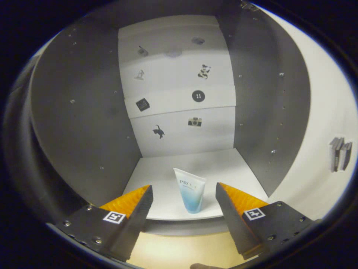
How far back from the lens is the spot at pixel (139, 148) (mm)? Answer: Around 427 mm.
Can you tell how far the spot at pixel (268, 78) is from the camera (mm)? Answer: Around 154 mm.
How far is it from the spot at pixel (139, 148) over to the spot at pixel (160, 55) (mm)? Answer: Around 375 mm.
The spot at pixel (252, 121) is how far from the camera (mm)? Answer: Around 259 mm.
What distance separates the spot at pixel (87, 157) from the spot at pixel (198, 209) (mm)? Answer: Around 235 mm.
Estimate the camera's range to the spot at pixel (160, 55). I need it in mm. Answer: Around 308 mm.
For this image, determine the depth of the spot at pixel (87, 157). I need it in mm. Answer: Around 177 mm.
